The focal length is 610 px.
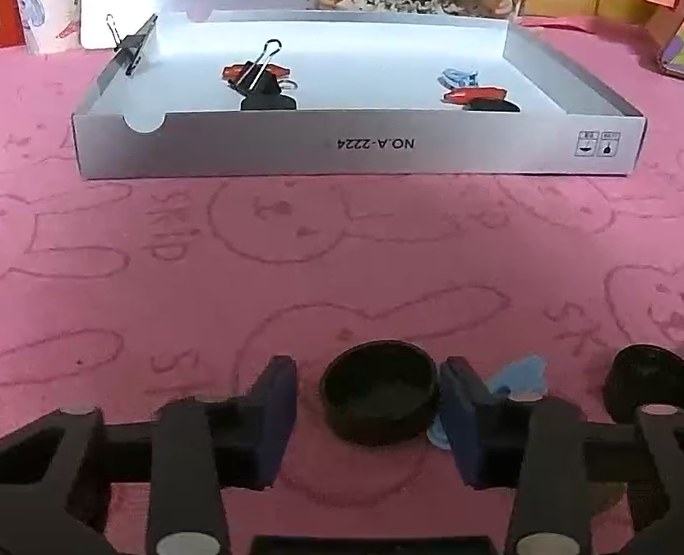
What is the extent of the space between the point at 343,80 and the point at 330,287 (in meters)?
0.23

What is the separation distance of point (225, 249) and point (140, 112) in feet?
0.50

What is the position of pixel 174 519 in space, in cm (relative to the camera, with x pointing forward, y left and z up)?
(6.8, 2.0, -2.9)

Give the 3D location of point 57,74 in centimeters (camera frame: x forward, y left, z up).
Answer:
(42.6, 22.5, 15.4)

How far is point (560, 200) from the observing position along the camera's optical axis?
0.958 feet

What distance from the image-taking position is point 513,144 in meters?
0.30

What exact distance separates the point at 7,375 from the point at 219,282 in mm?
86

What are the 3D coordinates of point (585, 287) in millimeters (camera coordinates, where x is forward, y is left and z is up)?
(235, -98, -5)

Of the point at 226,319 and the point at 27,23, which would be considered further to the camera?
the point at 27,23

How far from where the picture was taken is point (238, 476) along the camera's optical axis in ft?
0.33

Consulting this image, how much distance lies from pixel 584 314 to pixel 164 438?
17.9 centimetres

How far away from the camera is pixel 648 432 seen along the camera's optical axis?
84 mm

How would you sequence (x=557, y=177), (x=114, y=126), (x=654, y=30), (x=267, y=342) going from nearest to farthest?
(x=267, y=342) < (x=114, y=126) < (x=557, y=177) < (x=654, y=30)

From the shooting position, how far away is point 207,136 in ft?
0.91

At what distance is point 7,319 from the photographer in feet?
0.67

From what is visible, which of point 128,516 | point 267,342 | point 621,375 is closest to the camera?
point 128,516

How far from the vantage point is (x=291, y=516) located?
0.15 meters

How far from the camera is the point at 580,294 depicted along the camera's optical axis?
231mm

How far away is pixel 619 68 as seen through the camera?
0.51 metres

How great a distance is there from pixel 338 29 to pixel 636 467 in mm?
447

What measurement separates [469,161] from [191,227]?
14.1 centimetres

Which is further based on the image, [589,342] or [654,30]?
[654,30]

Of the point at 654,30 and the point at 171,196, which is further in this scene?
the point at 654,30
